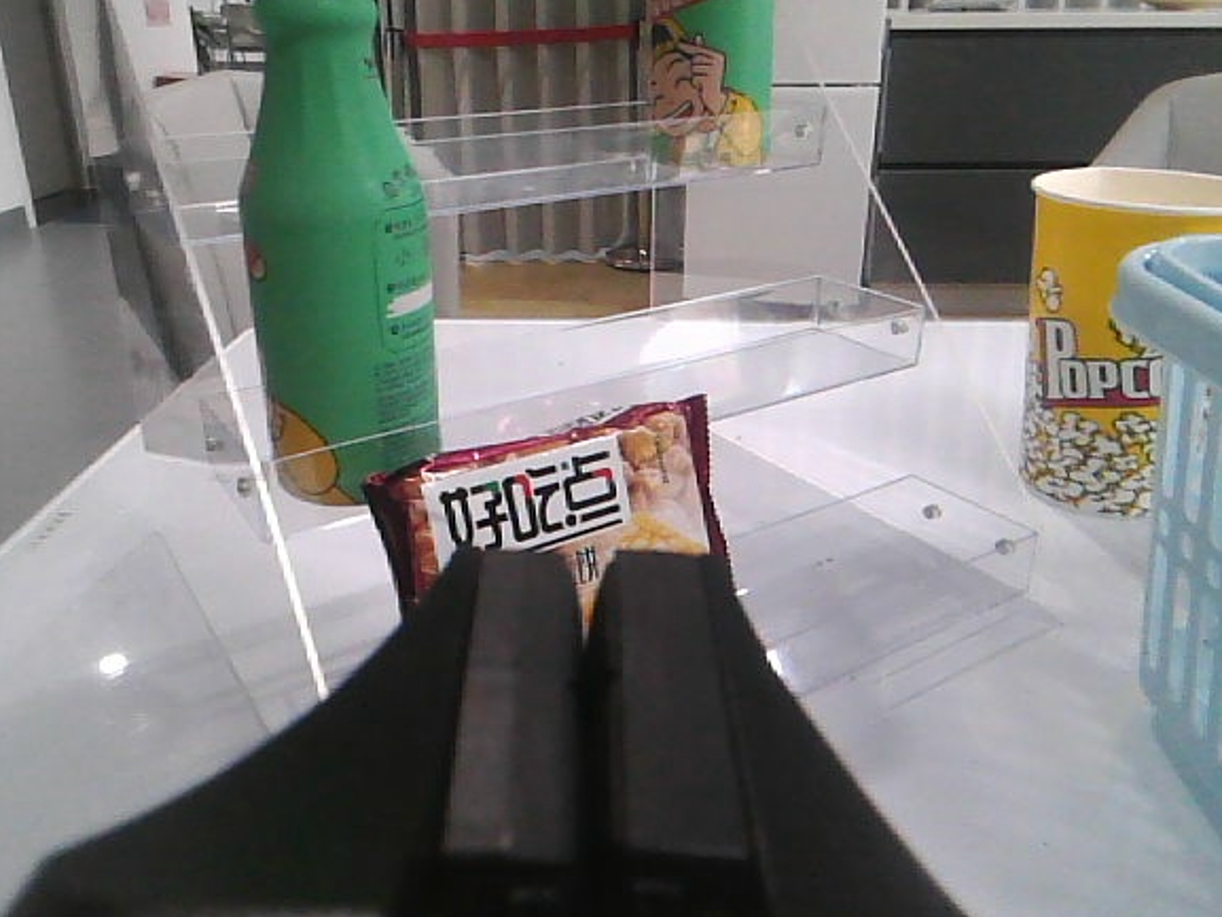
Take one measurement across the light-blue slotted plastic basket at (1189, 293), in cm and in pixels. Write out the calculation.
Physical span ≈ 20.3 cm
Edge pixels: (1189, 238), (1189, 784)
Span in the image = 784 - 238 = 546 px
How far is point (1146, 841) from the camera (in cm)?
36.2
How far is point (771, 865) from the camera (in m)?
0.067
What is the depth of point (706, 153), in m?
0.507
